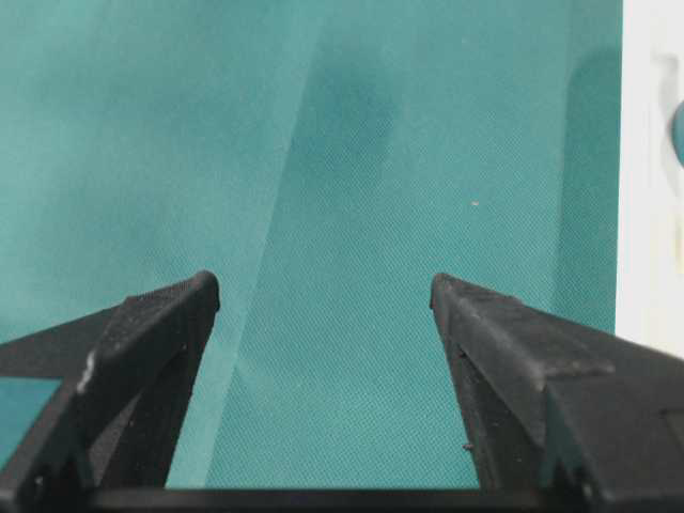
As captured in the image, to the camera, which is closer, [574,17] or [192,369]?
[192,369]

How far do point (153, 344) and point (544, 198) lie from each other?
8.74 inches

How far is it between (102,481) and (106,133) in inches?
8.91

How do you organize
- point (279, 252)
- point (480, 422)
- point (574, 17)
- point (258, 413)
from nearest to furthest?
point (480, 422), point (258, 413), point (279, 252), point (574, 17)

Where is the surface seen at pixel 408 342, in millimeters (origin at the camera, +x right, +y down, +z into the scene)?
(28, 30, 276)

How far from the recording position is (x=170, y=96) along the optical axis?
1.037 feet

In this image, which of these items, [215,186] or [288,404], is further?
[215,186]

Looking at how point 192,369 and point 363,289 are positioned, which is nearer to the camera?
point 192,369

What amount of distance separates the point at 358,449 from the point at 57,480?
0.603ft

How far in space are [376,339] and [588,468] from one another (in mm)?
194

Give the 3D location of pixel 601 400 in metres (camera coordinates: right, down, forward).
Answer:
(0.032, 0.016, 0.084)

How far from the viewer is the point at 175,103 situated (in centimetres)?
31.5

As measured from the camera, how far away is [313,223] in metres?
0.29

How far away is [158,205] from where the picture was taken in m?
0.30

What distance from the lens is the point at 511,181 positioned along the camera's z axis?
0.993 feet

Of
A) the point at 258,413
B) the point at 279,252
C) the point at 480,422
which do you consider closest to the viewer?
the point at 480,422

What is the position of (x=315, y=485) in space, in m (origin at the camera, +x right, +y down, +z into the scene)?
(-0.008, 0.081, 0.256)

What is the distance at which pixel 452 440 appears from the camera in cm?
26.2

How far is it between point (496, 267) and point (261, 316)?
0.324 feet

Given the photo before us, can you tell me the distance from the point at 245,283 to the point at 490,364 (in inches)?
6.98

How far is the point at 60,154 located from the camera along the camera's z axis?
11.97 inches

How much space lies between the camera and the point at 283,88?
31.9cm

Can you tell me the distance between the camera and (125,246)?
289 mm
